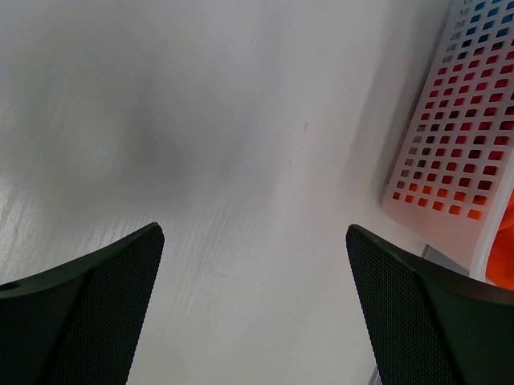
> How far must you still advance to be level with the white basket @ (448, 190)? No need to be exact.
~7 cm.
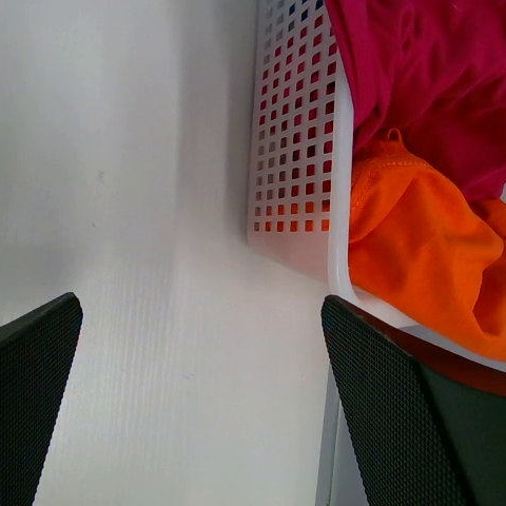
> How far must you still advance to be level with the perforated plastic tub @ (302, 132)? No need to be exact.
~12 cm.
